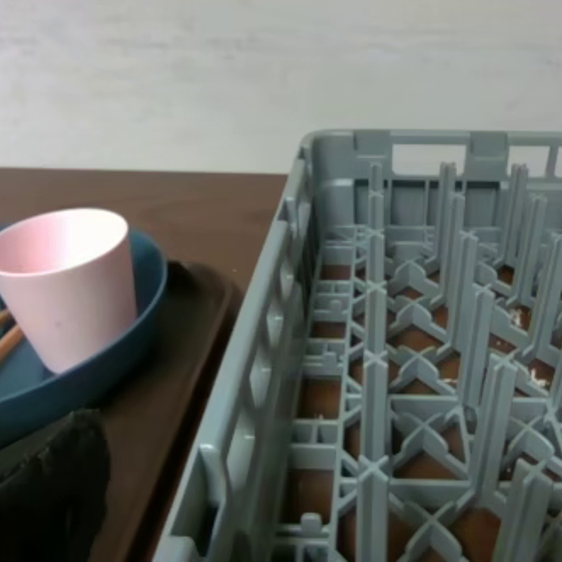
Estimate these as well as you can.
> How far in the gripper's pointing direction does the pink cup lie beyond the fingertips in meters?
0.178 m
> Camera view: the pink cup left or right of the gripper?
left
